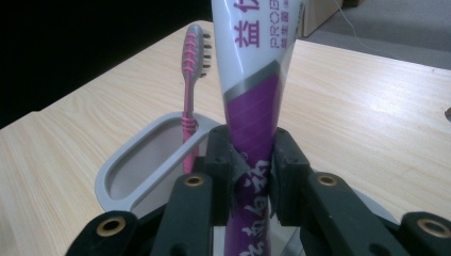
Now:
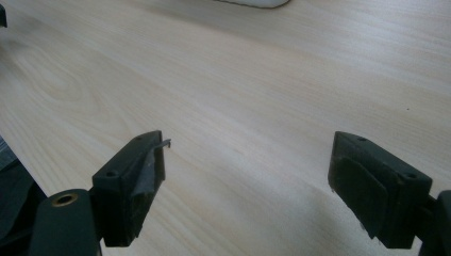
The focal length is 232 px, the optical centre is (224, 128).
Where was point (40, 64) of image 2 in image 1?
out of view
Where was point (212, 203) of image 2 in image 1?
out of view
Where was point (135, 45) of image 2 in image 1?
out of view
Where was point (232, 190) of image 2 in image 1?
out of view
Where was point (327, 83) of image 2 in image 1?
out of view
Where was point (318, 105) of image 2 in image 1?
out of view
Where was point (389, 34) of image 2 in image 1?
out of view
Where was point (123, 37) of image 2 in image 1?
out of view
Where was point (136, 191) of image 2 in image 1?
on the gripper
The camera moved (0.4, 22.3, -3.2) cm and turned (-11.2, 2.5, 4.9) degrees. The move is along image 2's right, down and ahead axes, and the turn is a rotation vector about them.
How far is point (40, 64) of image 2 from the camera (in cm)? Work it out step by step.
Same point in image 1: out of view, so can't triangulate
Estimated depth ≈ 24.2 cm
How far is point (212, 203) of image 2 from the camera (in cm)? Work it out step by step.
Same point in image 1: out of view, so can't triangulate
Estimated depth ≈ 13.0 cm
